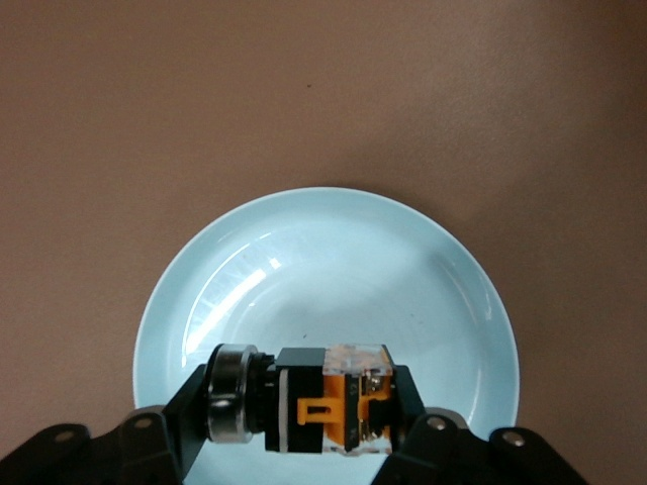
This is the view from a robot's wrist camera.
Comparing the light blue plate at x=334, y=263 and the orange switch at x=330, y=412, the smaller distance from the camera belongs to the orange switch.
The spot at pixel x=42, y=82 is at a depth of 21 centimetres.
Comparing how far the spot at pixel x=299, y=176 and the spot at pixel x=62, y=450 are from the camera, the nearer is the spot at pixel x=62, y=450.
In camera coordinates, the spot at pixel x=316, y=259 has a depth of 20 centimetres.
